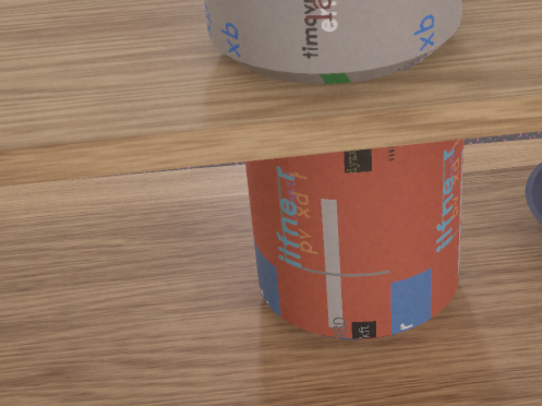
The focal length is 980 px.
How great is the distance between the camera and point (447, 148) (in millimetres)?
371

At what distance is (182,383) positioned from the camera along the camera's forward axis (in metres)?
0.397

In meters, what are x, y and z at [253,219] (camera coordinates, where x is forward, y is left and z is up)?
(0.409, 0.007, -0.007)

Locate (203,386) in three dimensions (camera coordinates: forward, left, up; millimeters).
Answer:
(394, 27, -74)

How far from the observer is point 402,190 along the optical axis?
365mm

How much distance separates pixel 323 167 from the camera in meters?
0.359

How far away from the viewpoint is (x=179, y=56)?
0.943ft

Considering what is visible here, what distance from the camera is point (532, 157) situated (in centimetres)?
83.5

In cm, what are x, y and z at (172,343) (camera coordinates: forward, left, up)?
(41.8, 4.2, -6.0)

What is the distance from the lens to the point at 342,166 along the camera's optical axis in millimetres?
357

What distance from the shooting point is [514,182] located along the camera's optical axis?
0.501 meters

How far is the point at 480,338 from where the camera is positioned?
1.326ft
